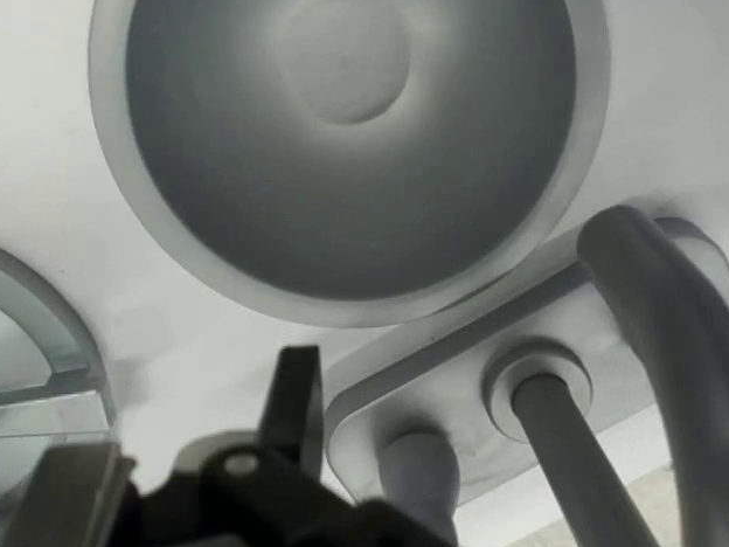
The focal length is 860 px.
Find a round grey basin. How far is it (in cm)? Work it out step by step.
Location: (349, 69)
Edges: (92, 96), (605, 96)
Size in the image = 605 - 92 = 513 px
Real size: about 16.4 cm
Distance from the camera = focal length * real size / size in the image = 860 * 16.4 / 513 = 27.5 cm
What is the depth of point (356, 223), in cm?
30.5
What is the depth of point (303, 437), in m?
0.127
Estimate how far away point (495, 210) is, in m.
0.294
